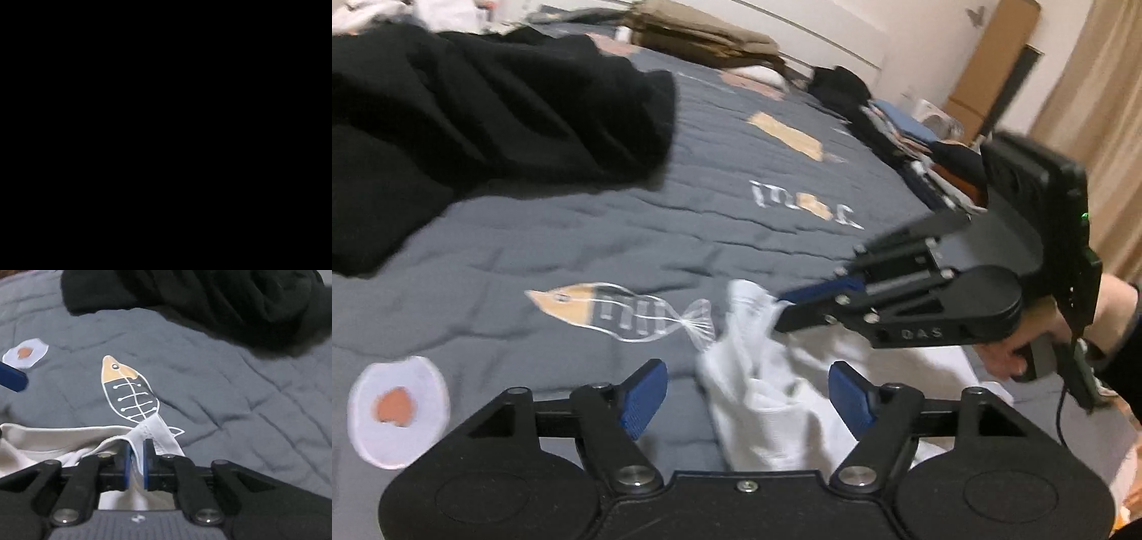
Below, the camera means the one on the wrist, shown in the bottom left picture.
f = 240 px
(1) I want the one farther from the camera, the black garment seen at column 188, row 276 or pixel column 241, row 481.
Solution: The black garment seen at column 188, row 276
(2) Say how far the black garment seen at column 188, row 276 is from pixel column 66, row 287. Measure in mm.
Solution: 224 mm
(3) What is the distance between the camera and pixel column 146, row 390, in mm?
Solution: 271 mm
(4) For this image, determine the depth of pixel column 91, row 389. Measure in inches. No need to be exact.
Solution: 10 in
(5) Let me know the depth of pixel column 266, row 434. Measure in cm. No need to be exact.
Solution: 24 cm
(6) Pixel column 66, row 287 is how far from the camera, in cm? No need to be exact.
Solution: 37 cm
